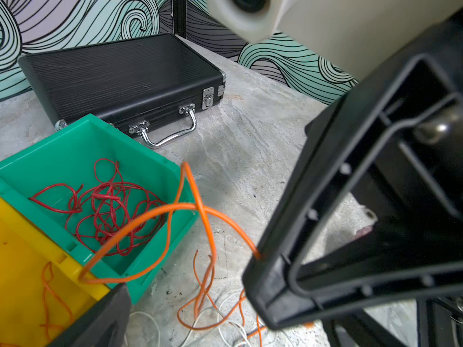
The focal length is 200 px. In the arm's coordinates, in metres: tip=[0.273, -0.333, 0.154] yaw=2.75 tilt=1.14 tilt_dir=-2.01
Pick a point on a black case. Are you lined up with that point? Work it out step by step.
Black case: at (128, 81)
Spot straight below the gripper: (207, 319)
Error right in the picture: about -0.148 m
Error up in the picture: about 0.304 m
Picture right, in the arm's axes = (cos(yaw), sin(yaw)) = (cos(2.75), sin(2.75)) = (-0.924, 0.382)
Picture up, in the arm's axes = (-sin(yaw), cos(yaw)) = (-0.382, -0.924)
Move = error right * picture right + error up * picture up = -0.148 * (-0.924, 0.382) + 0.304 * (-0.382, -0.924) = (0.021, -0.337) m
Goal = tip + move = (0.273, -0.333) + (0.021, -0.337) = (0.294, -0.670) m
Distance to move = sqrt(0.021^2 + (-0.337)^2) = 0.338 m
Lined up (within 0.02 m)? 0.338 >= 0.02, so no
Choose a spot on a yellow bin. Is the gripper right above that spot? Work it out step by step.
Yellow bin: at (1, 251)
Spot straight below the gripper: (207, 319)
Error right in the picture: about -0.231 m
Error up in the picture: about 0.058 m
Picture right, in the arm's axes = (cos(yaw), sin(yaw)) = (cos(2.75), sin(2.75)) = (-0.924, 0.382)
Picture up, in the arm's axes = (-sin(yaw), cos(yaw)) = (-0.382, -0.924)
Move = error right * picture right + error up * picture up = -0.231 * (-0.924, 0.382) + 0.058 * (-0.382, -0.924) = (0.191, -0.142) m
Goal = tip + move = (0.273, -0.333) + (0.191, -0.142) = (0.464, -0.475) m
Distance to move = sqrt(0.191^2 + (-0.142)^2) = 0.238 m
Lined up (within 0.02 m)? 0.238 >= 0.02, so no
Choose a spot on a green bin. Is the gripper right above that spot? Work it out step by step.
Green bin: at (58, 160)
Spot straight below the gripper: (207, 319)
Error right in the picture: about -0.185 m
Error up in the picture: about 0.142 m
Picture right, in the arm's axes = (cos(yaw), sin(yaw)) = (cos(2.75), sin(2.75)) = (-0.924, 0.382)
Picture up, in the arm's axes = (-sin(yaw), cos(yaw)) = (-0.382, -0.924)
Move = error right * picture right + error up * picture up = -0.185 * (-0.924, 0.382) + 0.142 * (-0.382, -0.924) = (0.117, -0.202) m
Goal = tip + move = (0.273, -0.333) + (0.117, -0.202) = (0.390, -0.535) m
Distance to move = sqrt(0.117^2 + (-0.202)^2) = 0.233 m
Lined up (within 0.02 m)? 0.233 >= 0.02, so no
